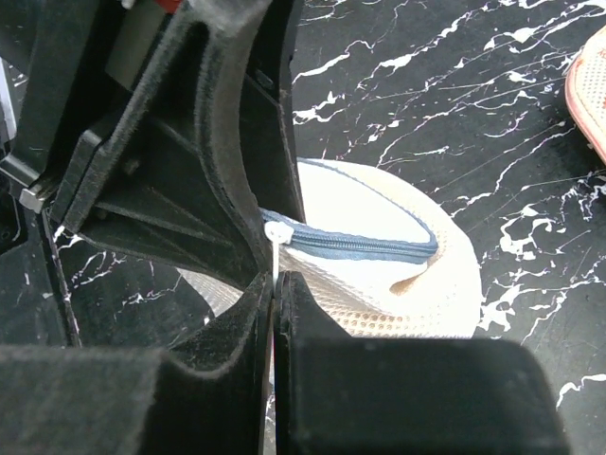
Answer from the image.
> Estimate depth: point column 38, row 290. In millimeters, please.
Approximately 339 mm.
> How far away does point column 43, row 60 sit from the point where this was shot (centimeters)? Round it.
The depth is 9 cm.
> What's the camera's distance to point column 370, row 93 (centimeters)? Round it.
It's about 36 cm away.
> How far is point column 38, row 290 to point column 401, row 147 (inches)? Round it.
Close to 13 in.
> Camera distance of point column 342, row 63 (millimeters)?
It's roughly 379 mm from the lens.
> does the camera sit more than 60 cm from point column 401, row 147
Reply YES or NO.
NO
